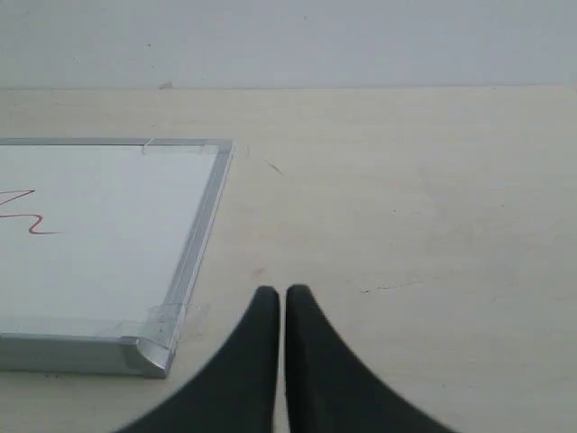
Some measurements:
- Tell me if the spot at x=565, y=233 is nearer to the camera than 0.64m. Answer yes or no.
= Yes
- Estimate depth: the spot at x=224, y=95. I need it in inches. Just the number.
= 26
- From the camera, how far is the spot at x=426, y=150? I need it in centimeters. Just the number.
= 51
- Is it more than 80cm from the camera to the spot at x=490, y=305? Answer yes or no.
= No
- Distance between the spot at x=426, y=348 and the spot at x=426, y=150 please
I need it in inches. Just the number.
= 11
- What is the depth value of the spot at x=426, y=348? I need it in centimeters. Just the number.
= 30
